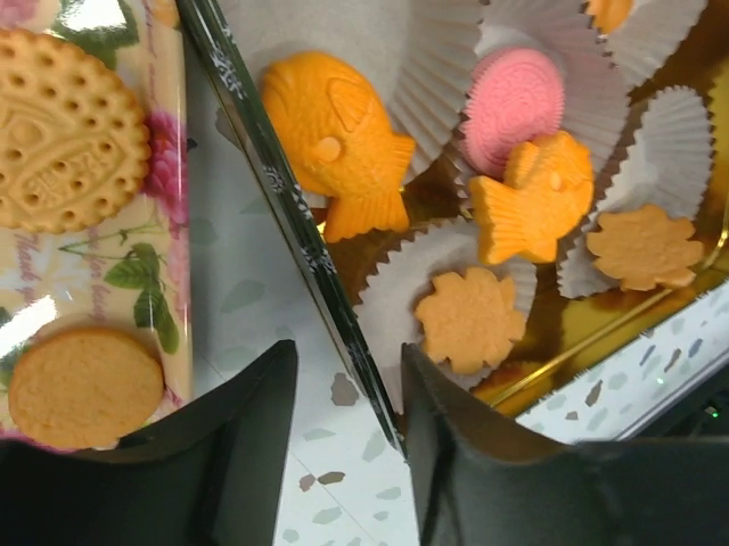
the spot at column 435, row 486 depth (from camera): 7 centimetres
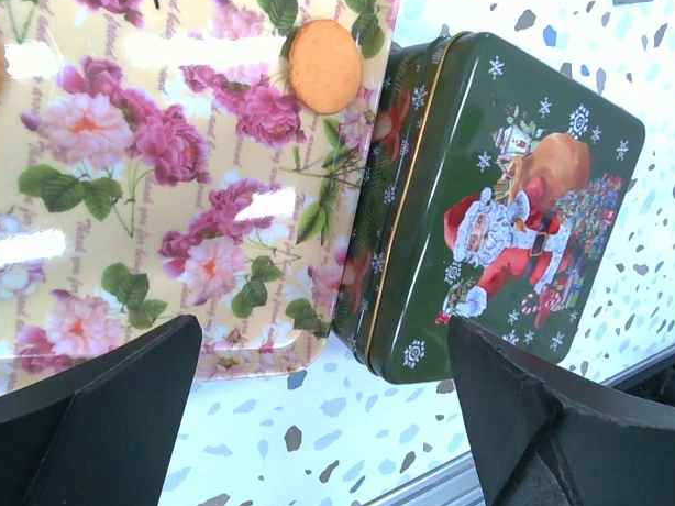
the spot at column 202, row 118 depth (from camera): 20 centimetres
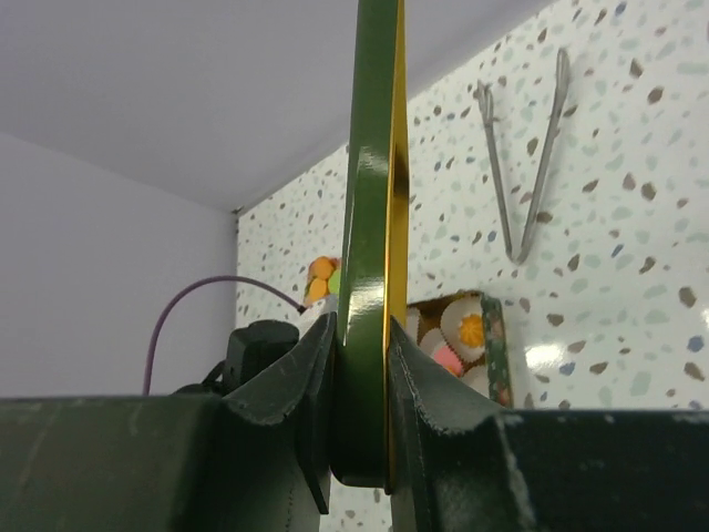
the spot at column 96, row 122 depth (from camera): 78 centimetres
